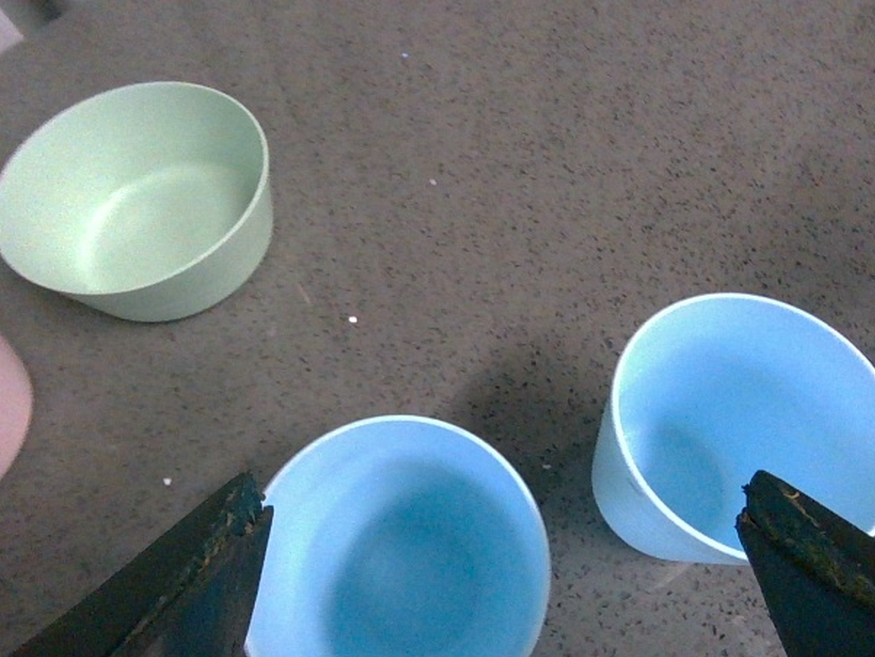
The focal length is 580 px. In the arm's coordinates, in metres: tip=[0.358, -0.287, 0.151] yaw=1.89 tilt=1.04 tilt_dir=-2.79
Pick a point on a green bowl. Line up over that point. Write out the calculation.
Green bowl: pixel (137, 197)
Spot straight below the gripper: (479, 585)
Offset right in the image ≈ -0.171 m
Offset up in the image ≈ 0.184 m
Image right, in the arm's axes = (cos(yaw), sin(yaw)) = (cos(1.89), sin(1.89)) = (-0.314, 0.949)
Image up, in the arm's axes = (-sin(yaw), cos(yaw)) = (-0.949, -0.314)
Move = offset right × image right + offset up × image up = -0.171 × (-0.314, 0.949) + 0.184 × (-0.949, -0.314) = (-0.121, -0.220) m
New position = tip + move = (0.358, -0.287) + (-0.121, -0.220) = (0.237, -0.507) m
Length of the move = √((-0.121)² + (-0.220)²) = 0.251 m
Already lined up (within 0.02 m)? 0.251 ≥ 0.02, so no
